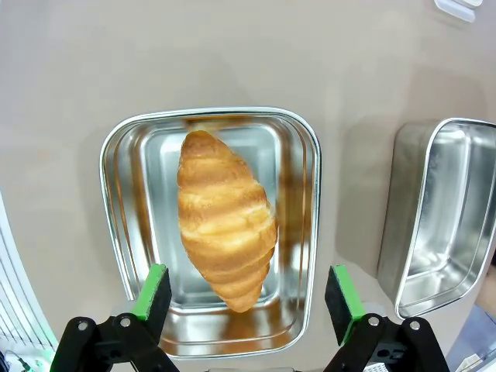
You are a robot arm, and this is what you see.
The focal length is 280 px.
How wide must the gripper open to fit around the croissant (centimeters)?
6.5 cm
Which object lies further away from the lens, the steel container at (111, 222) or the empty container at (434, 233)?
the empty container
